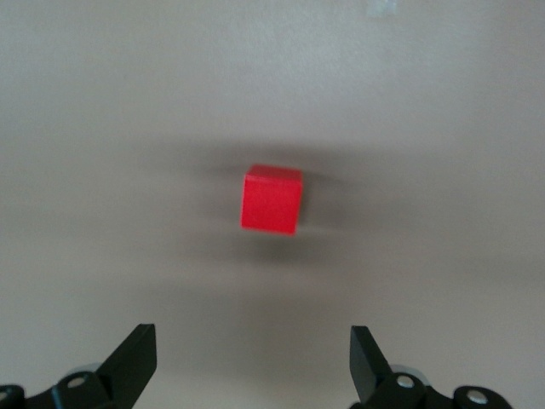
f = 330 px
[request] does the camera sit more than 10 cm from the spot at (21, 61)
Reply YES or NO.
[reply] YES
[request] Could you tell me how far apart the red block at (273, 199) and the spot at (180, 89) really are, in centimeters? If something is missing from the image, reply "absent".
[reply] approximately 13.5 cm
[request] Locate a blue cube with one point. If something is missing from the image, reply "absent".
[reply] absent
